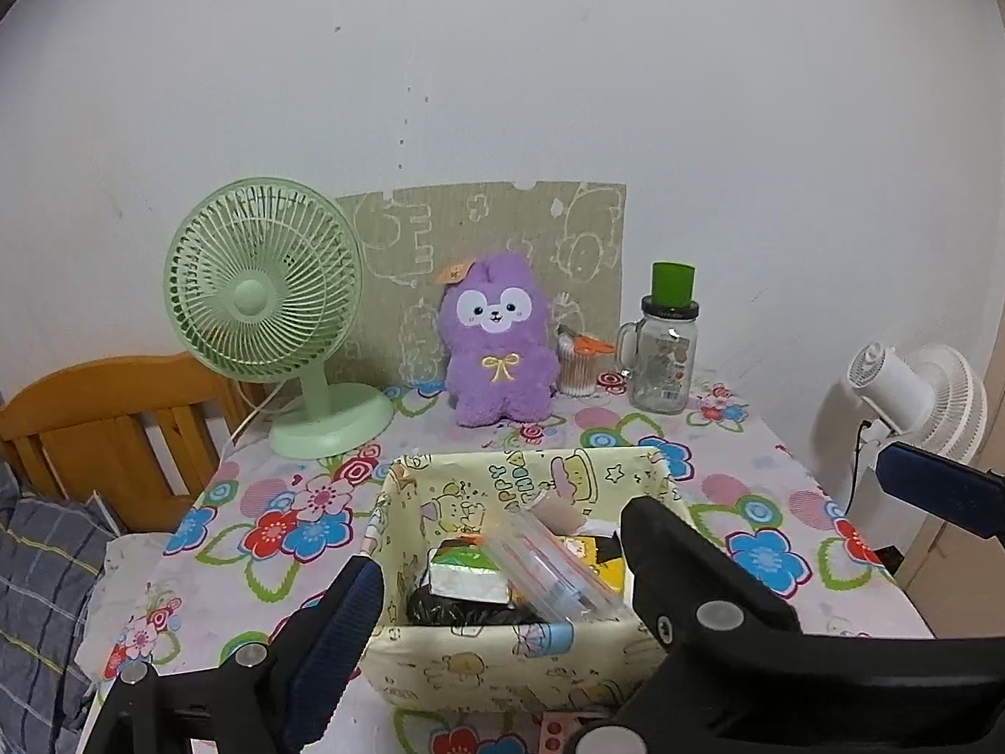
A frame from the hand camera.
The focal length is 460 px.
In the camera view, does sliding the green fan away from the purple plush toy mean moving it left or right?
Left.
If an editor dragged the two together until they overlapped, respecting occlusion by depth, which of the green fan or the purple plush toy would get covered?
The purple plush toy.
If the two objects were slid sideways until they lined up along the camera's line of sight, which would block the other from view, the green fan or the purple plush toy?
The green fan.
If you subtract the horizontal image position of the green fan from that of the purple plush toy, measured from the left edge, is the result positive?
Yes.
